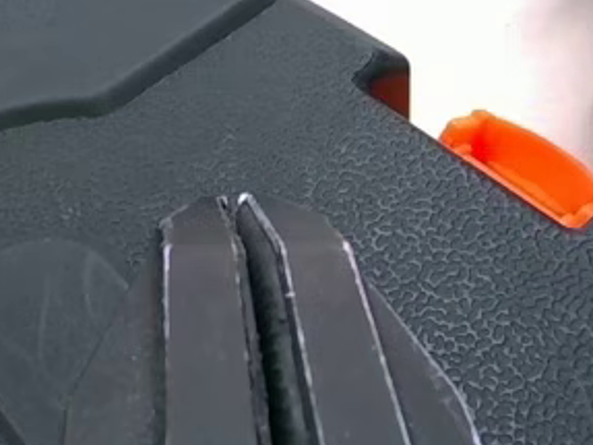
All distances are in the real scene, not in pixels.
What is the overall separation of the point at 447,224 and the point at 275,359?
0.185 ft

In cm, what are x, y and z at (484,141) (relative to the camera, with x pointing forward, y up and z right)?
(14.2, 1.3, 3.1)

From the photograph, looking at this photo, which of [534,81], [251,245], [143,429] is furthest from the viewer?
[534,81]

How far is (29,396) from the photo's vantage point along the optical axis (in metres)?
0.099

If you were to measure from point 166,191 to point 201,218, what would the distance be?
1.39 inches

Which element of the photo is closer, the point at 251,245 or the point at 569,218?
the point at 251,245

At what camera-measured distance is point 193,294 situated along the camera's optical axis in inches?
2.70

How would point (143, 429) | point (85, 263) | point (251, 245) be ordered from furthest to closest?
point (85, 263)
point (251, 245)
point (143, 429)

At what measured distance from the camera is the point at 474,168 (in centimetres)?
12.3

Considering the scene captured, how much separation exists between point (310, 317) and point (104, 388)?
0.018 meters

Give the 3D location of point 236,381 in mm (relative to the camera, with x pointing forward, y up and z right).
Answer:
(61, -12, -5)

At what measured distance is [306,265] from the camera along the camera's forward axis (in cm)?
7.6

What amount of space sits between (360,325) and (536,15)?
16.9cm

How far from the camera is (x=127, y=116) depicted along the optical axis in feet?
0.438

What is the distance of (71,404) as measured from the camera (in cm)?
6.0

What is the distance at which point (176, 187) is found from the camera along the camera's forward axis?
4.81 inches

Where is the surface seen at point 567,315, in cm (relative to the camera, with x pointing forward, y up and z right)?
(10.7, -1.2, 3.4)

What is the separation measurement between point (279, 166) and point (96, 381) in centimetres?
6.8

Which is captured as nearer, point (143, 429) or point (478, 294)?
point (143, 429)

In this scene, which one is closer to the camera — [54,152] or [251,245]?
[251,245]

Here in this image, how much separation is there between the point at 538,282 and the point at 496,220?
0.037ft

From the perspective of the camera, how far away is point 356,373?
0.211ft

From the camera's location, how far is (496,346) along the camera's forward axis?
0.104 m
